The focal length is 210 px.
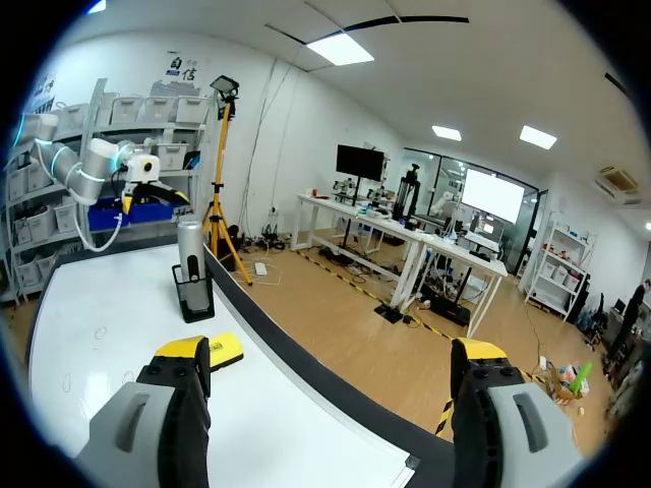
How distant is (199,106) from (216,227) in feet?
3.635

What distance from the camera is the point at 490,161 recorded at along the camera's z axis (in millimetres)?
4041

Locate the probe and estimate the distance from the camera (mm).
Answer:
[188, 244], 332 mm

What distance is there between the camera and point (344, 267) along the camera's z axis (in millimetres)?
2633

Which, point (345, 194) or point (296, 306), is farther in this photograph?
point (345, 194)

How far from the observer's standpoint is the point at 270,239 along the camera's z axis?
287.3cm

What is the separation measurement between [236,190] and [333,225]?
2.102 m

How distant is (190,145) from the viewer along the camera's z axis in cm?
156.9

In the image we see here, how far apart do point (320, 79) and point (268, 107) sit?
1.157m

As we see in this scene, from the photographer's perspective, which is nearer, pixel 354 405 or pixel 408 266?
pixel 354 405

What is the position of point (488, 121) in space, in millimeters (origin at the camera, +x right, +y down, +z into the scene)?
(2546, -2054, 2285)

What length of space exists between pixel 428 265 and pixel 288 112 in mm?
2721

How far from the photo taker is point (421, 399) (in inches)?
39.20

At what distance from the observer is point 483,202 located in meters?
1.599

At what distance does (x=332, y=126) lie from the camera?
3232 mm

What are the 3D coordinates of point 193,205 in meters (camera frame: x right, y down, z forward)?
(-1.444, -0.453, 1.898)

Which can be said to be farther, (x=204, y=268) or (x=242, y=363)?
(x=204, y=268)

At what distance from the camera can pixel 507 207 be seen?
143.2 centimetres
